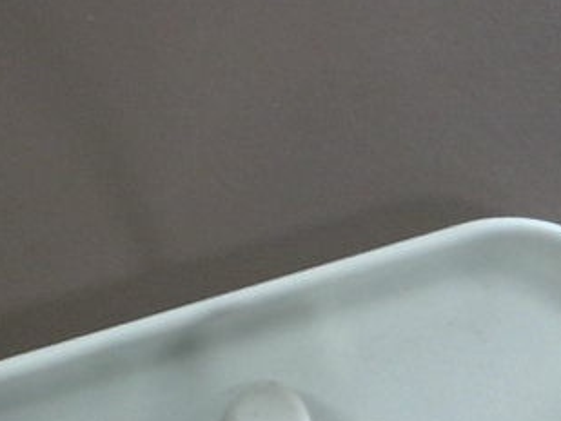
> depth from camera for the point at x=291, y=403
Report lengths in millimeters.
Approximately 168 millimeters.
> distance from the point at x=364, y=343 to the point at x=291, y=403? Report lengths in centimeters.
It's about 2.0 centimeters.
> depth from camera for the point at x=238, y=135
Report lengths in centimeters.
Estimated at 17.3 centimeters.
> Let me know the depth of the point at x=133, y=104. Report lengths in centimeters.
The camera is 17.0 centimeters from the point at x=133, y=104.
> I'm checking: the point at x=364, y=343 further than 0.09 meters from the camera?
yes
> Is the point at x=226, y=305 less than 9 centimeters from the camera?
no
